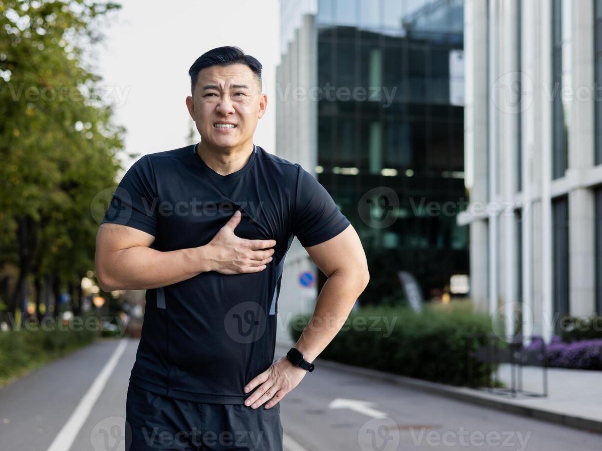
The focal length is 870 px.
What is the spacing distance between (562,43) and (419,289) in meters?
18.9

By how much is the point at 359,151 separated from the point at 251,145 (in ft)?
144

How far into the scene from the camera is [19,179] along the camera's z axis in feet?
67.8

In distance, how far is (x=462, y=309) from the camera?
1745cm

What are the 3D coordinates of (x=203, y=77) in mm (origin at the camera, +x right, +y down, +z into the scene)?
(-315, -480, 2801)

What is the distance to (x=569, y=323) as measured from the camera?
86.9 ft

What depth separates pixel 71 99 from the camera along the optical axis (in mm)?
17138

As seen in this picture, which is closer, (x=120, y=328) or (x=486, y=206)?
(x=486, y=206)

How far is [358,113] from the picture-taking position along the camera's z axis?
1839 inches

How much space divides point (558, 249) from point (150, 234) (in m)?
28.8

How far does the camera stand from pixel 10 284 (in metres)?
49.5

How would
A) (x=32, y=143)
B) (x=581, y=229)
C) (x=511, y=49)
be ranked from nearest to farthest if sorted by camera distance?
(x=32, y=143) → (x=581, y=229) → (x=511, y=49)

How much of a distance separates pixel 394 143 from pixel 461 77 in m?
5.57

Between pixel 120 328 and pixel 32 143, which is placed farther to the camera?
pixel 120 328

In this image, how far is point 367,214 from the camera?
4600 centimetres

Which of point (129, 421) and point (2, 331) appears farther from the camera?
point (2, 331)

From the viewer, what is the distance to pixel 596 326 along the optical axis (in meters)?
24.3

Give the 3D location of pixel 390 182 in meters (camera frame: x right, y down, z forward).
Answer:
(4.76, -2.30, 46.72)

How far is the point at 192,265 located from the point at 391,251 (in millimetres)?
43159

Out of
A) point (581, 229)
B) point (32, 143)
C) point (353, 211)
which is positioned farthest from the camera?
point (353, 211)

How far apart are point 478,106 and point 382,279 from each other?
11597 millimetres

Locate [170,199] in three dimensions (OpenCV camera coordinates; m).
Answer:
(-0.41, -0.08, 2.72)

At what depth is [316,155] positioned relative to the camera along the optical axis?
46.0 meters
